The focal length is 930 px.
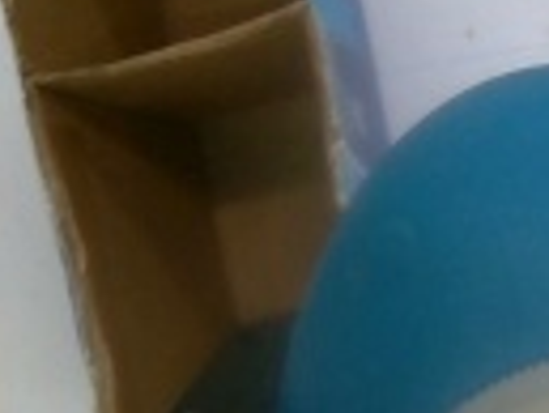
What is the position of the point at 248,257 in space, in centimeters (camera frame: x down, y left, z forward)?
(2.7, 1.2, 50.0)

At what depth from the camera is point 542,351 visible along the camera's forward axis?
69 mm

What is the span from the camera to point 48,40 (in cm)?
37.0

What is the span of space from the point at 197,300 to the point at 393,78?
149 mm

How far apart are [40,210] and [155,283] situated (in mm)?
164

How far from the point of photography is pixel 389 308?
7.9cm

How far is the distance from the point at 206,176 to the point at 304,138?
5.4cm

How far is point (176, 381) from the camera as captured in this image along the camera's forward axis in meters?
0.404

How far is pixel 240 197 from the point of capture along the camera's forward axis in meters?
0.501

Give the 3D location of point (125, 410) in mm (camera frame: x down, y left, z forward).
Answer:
(75, 53, 351)

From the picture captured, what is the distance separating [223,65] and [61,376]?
0.258 m

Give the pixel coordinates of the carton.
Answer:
(155, 104)

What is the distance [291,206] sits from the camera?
49.5 centimetres

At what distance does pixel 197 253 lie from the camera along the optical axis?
18.48 inches

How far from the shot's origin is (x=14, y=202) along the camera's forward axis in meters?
0.559
